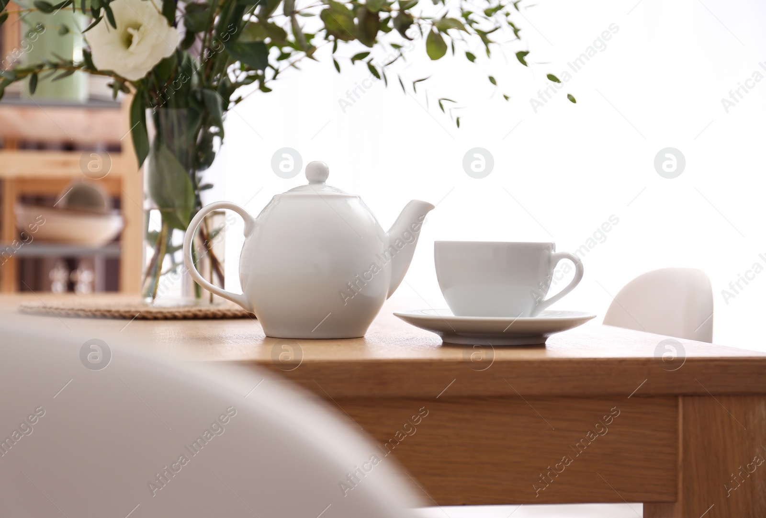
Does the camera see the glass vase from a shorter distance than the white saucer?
no
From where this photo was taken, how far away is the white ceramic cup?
It's 93.5 cm away.
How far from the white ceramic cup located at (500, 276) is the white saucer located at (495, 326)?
Around 6.5 cm.
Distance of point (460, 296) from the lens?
Roughly 96.0 cm from the viewpoint.
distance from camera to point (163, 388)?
Its depth is about 57.7 cm.
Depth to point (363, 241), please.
About 94.4 cm from the camera.
